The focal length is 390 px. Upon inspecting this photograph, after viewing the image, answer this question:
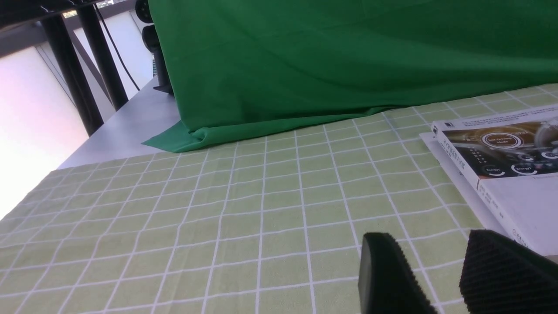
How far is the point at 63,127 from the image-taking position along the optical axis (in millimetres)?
1870

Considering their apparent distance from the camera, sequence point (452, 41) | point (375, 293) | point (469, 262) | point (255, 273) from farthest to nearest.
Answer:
point (452, 41) → point (255, 273) → point (469, 262) → point (375, 293)

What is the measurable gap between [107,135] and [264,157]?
0.448m

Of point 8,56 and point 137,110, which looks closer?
point 137,110

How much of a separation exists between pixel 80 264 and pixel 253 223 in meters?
0.207

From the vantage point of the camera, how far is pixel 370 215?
423 millimetres

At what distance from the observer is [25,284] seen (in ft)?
1.469

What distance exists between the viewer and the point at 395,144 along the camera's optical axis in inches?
21.51

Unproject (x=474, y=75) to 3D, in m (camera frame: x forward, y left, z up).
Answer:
(0.622, -0.304, 0.136)

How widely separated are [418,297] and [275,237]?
13.93 inches

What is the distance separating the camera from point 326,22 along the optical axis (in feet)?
1.964

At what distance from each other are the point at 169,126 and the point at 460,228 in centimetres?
61.7

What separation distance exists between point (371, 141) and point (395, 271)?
493 millimetres

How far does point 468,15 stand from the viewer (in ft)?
1.936

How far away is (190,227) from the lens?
479 mm

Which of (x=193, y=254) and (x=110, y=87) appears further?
(x=110, y=87)

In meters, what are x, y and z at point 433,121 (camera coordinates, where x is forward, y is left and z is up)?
(0.583, -0.225, 0.060)

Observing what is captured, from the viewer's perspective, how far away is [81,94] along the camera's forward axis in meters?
1.036

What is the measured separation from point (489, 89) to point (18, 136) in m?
1.690

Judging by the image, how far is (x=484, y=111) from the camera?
57.2cm

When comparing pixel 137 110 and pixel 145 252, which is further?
pixel 137 110

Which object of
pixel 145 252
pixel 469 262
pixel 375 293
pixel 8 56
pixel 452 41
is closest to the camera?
pixel 375 293

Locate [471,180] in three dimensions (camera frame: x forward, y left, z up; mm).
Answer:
(414, -200, -20)
